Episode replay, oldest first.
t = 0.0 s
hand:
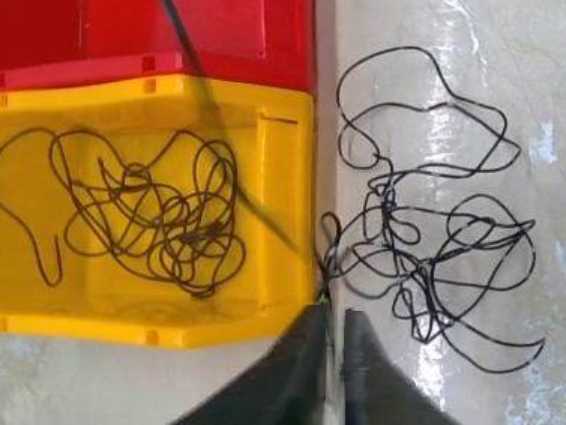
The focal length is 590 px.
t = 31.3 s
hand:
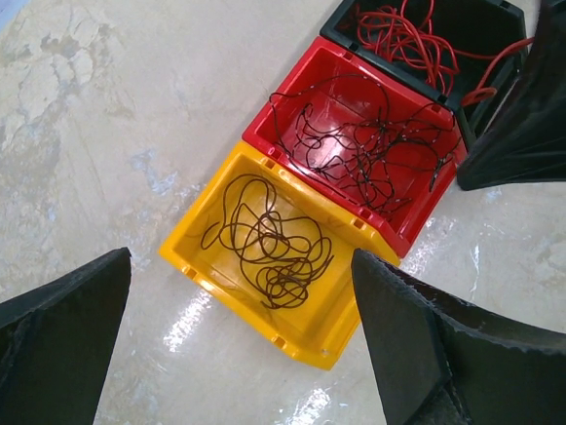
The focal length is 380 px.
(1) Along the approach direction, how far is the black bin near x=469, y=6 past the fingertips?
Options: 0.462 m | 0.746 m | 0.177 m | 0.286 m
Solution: 0.286 m
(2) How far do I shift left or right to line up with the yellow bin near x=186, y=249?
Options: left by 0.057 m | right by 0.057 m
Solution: left by 0.057 m
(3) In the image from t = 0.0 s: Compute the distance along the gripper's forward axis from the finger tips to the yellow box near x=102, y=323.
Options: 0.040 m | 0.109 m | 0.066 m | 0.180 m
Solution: 0.066 m
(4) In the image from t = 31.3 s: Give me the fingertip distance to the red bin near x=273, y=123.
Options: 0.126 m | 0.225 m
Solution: 0.225 m
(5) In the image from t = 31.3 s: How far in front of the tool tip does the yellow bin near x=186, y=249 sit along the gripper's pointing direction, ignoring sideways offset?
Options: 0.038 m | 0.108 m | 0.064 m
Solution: 0.108 m
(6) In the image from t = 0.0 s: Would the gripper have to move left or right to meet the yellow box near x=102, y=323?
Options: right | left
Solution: left
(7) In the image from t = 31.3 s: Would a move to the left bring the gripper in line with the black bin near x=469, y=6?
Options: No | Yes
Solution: No
